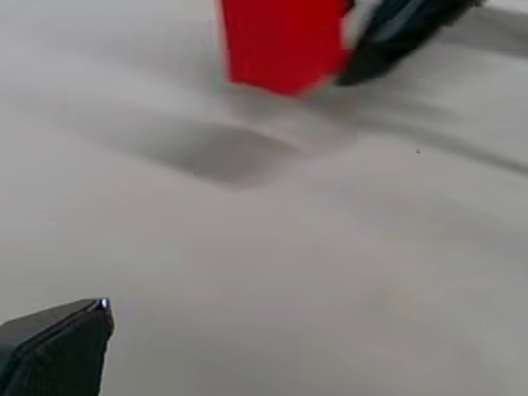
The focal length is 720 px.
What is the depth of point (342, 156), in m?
0.29
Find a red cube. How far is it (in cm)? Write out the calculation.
Position in the image: (285, 17)
Edge pixels: (220, 19), (344, 19)
Size in the image = 344 - 220 = 124 px
Actual size ≈ 4.4 cm
Distance = focal length × actual size / size in the image = 720 × 4.4 / 124 = 25.5 cm
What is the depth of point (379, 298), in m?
0.22
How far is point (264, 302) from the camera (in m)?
0.22
